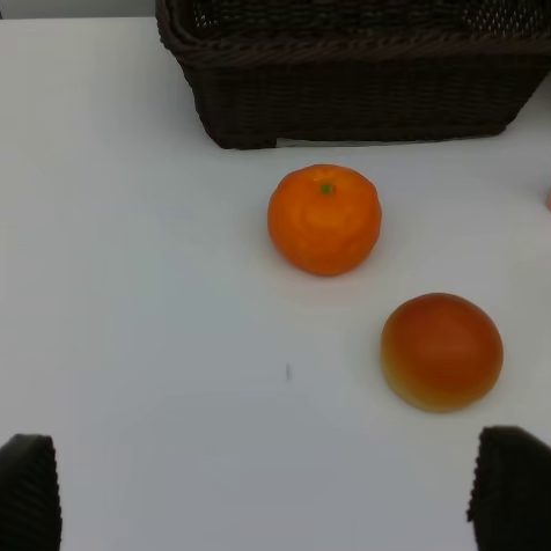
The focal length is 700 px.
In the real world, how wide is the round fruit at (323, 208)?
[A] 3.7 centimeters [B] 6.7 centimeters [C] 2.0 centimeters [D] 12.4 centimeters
B

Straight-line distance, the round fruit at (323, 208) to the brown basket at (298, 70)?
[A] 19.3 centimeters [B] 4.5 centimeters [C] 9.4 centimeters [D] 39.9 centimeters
C

